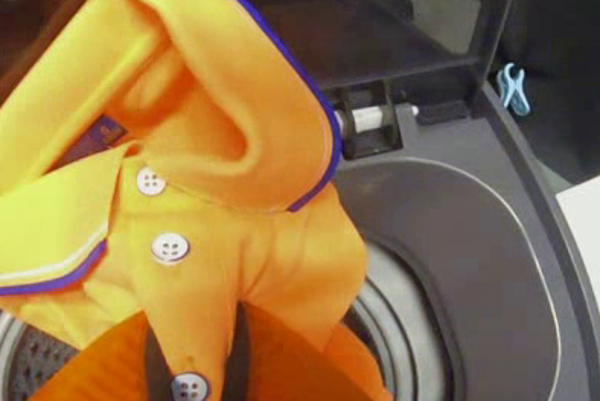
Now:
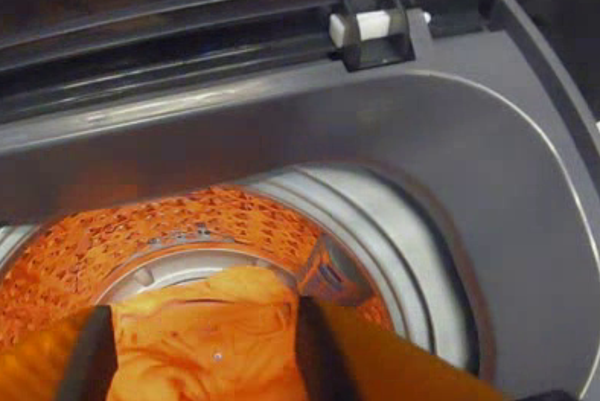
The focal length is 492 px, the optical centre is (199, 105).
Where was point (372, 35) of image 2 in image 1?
[366, 128]
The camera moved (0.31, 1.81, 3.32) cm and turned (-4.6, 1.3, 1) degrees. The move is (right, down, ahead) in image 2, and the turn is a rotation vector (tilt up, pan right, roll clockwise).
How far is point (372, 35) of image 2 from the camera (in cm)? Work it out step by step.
In image 1: (366, 128)
Lens distortion: too large to triangulate
Depth by eye ≈ 19.1 cm
